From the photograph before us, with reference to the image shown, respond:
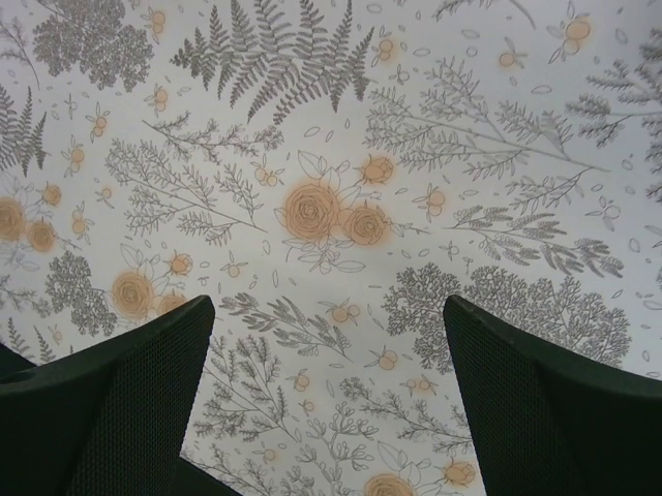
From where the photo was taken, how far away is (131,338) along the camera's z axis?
10.0 cm

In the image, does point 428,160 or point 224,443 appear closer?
point 428,160

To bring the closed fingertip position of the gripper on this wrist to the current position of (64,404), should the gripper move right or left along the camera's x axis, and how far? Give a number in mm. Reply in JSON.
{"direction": "left", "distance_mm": 43}

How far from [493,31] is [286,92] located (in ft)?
0.473

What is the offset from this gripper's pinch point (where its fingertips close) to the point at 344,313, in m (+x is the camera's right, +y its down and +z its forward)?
(0.011, 0.025, 0.147)

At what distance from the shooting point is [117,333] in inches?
13.65

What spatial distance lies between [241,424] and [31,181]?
282mm

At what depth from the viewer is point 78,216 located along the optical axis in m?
0.347

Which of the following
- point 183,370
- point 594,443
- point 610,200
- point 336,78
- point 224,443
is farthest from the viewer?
point 224,443

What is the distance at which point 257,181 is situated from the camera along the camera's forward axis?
305 millimetres

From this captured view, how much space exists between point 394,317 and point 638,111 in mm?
197

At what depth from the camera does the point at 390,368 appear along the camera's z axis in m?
0.291

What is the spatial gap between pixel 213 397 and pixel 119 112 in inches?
9.65

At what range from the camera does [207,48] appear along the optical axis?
12.06 inches

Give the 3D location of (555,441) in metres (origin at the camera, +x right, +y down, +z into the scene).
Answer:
(0.042, 0.035, 0.075)

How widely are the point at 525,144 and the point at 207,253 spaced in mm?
241

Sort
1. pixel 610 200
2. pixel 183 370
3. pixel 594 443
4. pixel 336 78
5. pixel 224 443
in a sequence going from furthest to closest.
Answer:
pixel 224 443
pixel 336 78
pixel 610 200
pixel 183 370
pixel 594 443

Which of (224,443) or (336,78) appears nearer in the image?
(336,78)

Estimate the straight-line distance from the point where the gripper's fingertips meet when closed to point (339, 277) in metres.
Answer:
0.146

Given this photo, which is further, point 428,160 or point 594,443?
point 428,160

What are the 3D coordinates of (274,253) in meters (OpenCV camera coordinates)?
(-0.043, 0.001, 0.306)

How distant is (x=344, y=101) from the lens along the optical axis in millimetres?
284

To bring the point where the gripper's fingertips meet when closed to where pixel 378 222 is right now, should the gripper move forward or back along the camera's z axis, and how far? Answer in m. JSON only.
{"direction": "forward", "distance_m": 0.136}

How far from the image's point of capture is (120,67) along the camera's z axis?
0.326m

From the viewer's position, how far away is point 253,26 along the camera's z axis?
296 mm

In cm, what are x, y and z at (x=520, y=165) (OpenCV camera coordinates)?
(12.2, -5.6, 26.0)

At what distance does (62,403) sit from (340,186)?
24.0 centimetres
